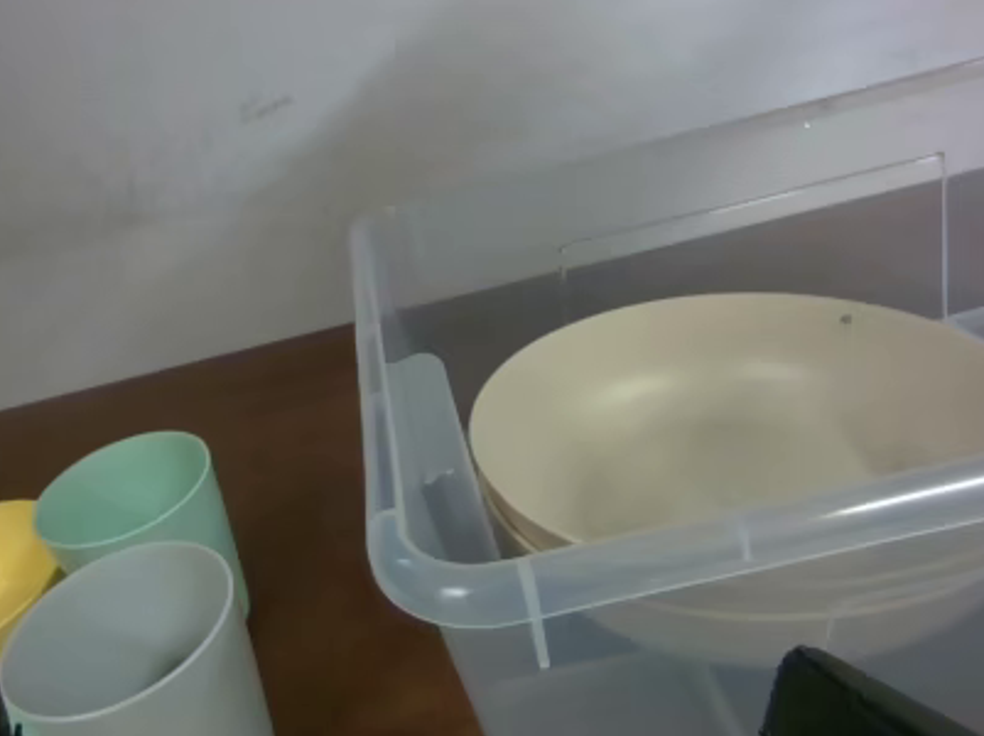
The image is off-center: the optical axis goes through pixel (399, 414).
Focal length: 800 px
Estimate the position of the green cup with respect to the gripper's fingertips: three numbers x, y, z in inches, camera axes x right, y down, z forward.
-4.6, 0.2, 10.5
